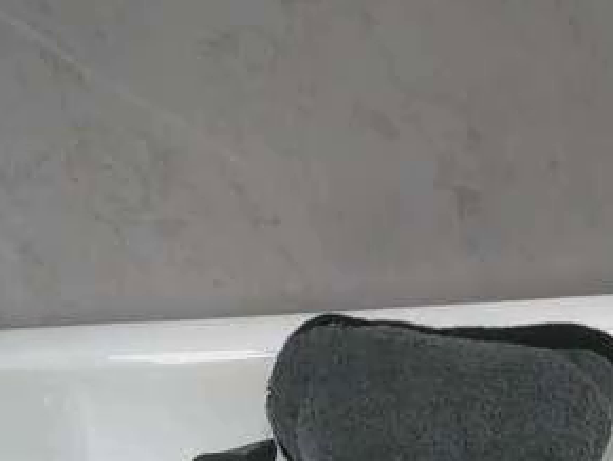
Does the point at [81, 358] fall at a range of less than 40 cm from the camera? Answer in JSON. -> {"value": true}
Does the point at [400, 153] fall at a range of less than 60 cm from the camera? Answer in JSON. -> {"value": true}
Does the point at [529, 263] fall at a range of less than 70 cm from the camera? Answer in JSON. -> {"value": true}
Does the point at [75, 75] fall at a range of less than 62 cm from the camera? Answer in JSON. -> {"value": true}
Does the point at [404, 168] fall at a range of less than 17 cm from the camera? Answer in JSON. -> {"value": false}
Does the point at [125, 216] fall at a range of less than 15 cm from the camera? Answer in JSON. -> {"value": false}
